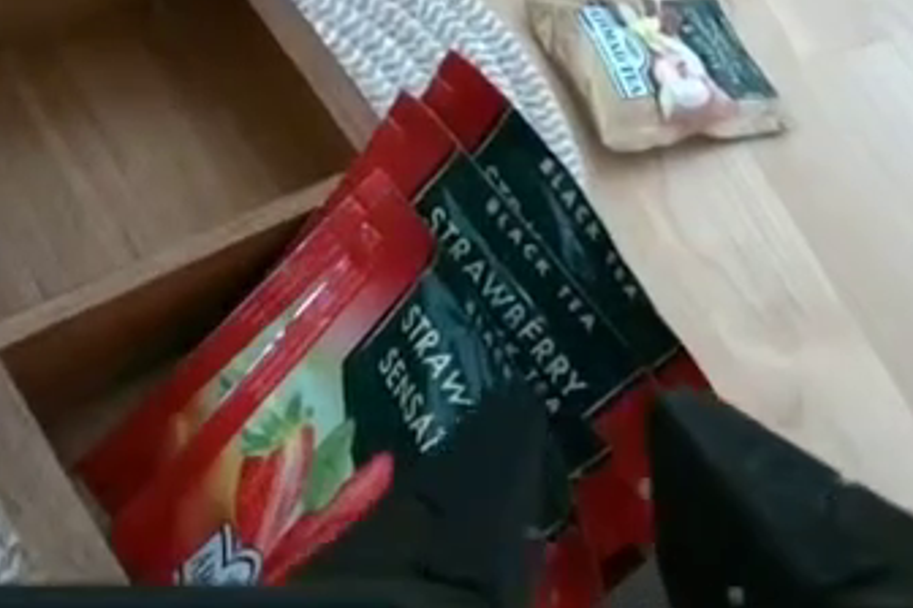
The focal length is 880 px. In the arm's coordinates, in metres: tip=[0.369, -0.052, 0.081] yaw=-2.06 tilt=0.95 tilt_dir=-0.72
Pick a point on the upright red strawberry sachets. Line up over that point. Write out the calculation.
Upright red strawberry sachets: at (381, 400)
Where the gripper would land: (560, 433)
Gap right in the picture ≈ -0.021 m
Gap up in the picture ≈ 0.009 m
Picture right, in the arm's axes = (cos(yaw), sin(yaw)) = (cos(-2.06), sin(-2.06)) = (-0.470, -0.883)
Picture up, in the arm's axes = (-sin(yaw), cos(yaw)) = (0.883, -0.470)
Move = gap right × picture right + gap up × picture up = -0.021 × (-0.470, -0.883) + 0.009 × (0.883, -0.470) = (0.018, 0.014) m
New position = tip + move = (0.369, -0.052) + (0.018, 0.014) = (0.387, -0.038) m
Distance to move = √(0.018² + 0.014²) = 0.023 m
Lined up to begin with (within 0.02 m)? 0.023 ≥ 0.02, so no
